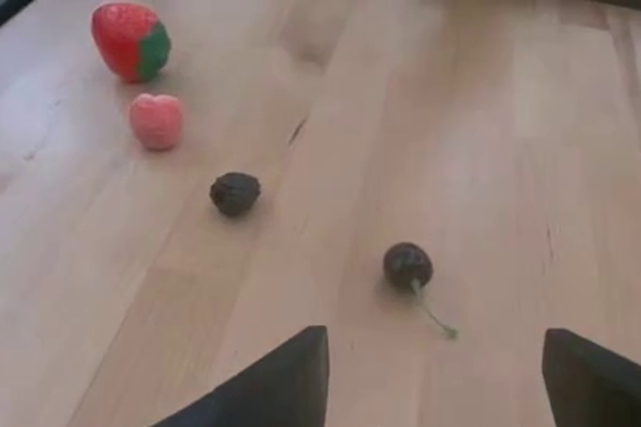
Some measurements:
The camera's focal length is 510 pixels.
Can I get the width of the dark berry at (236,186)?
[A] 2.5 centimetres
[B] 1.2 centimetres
A
